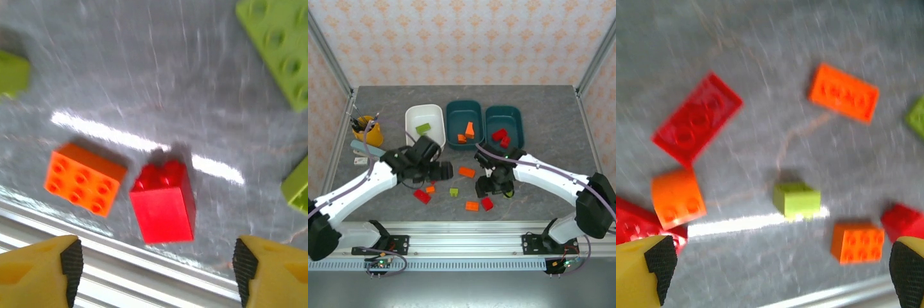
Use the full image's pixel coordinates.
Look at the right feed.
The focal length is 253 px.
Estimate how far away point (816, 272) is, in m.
0.256
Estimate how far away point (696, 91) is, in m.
0.175
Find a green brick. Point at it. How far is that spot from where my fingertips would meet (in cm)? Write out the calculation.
Where the fingertips would meet: at (782, 248), depth ≈ 9.4 cm
Green brick: at (797, 198), depth ≈ 20.2 cm
Forward = object depth − fingertip depth = 20.2 − 9.4 = 10.8 cm
Right of the fingertips ≈ 1.3 cm
Down from the fingertips ≈ 0.0 cm
Distance = √(forward² + right² + down²) = √(10.8² + 1.3² + 0.0²) = 10.9 cm
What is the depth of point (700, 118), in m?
0.181
